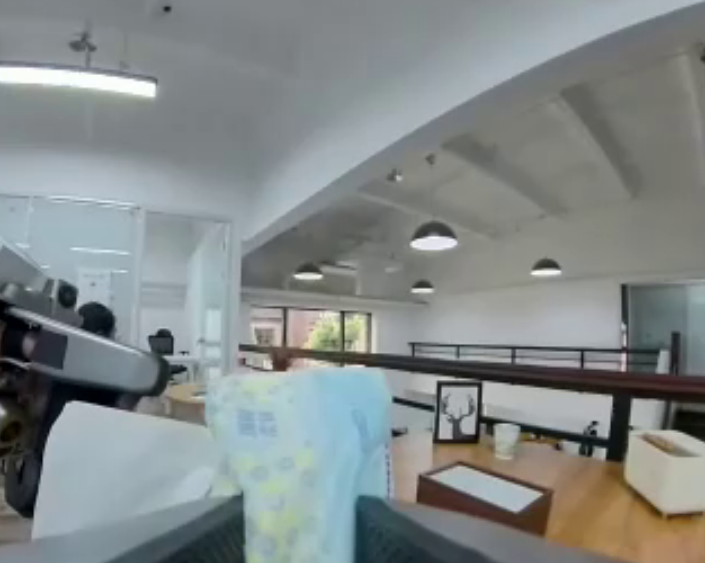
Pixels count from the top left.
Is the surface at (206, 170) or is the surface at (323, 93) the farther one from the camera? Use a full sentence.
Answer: In this photo, of the surface at (206, 170) and the surface at (323, 93), the more distant one is the surface at (206, 170).
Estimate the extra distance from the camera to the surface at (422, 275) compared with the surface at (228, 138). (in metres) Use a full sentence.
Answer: In this image, the surface at (422, 275) is behind the surface at (228, 138) by roughly 3.62 meters.
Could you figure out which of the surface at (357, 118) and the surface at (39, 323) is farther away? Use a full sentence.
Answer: Depth comparison of the surface at (357, 118) and the surface at (39, 323): the farther is the surface at (357, 118).
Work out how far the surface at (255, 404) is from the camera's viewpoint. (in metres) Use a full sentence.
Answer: The camera sees the surface at (255, 404) at a depth of 0.11 meters.
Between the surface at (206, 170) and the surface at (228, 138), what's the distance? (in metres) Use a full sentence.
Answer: The distance separating the surface at (206, 170) and the surface at (228, 138) is roughly 0.49 meters.
